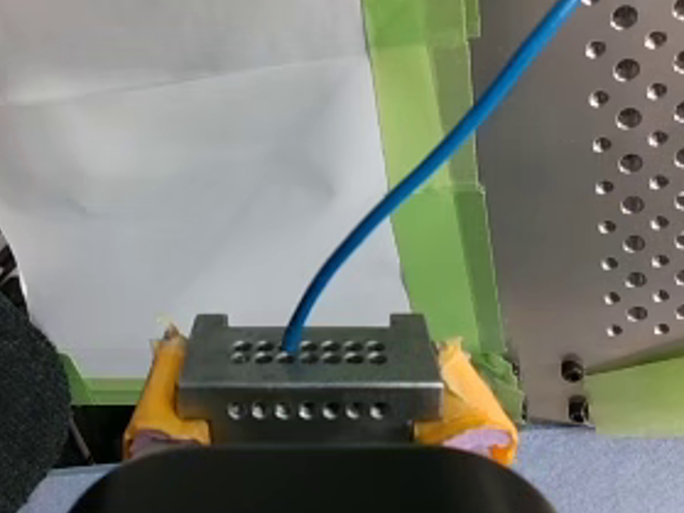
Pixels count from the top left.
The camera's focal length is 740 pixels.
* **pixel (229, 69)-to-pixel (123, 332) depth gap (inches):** 5.4
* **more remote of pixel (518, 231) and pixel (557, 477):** pixel (557, 477)
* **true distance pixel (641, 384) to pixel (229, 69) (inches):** 9.7
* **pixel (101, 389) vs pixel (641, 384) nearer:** pixel (641, 384)
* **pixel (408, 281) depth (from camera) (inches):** 14.6
